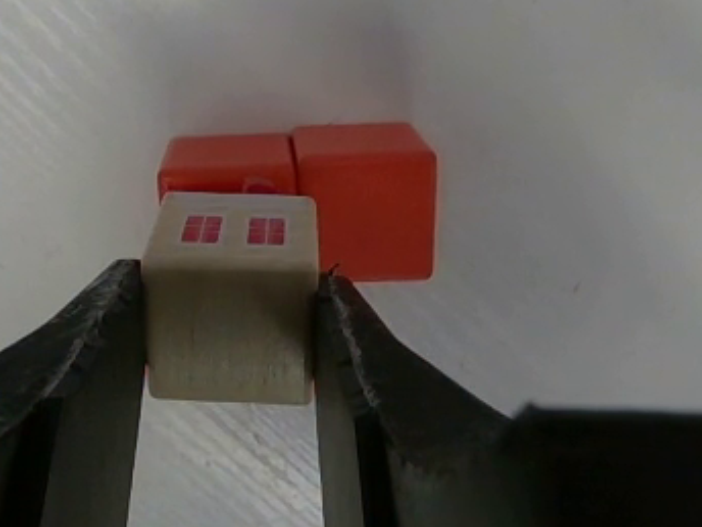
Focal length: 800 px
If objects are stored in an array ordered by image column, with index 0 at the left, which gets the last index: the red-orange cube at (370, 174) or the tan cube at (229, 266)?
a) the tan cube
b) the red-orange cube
b
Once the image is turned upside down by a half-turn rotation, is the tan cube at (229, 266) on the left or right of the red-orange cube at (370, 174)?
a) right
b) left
a
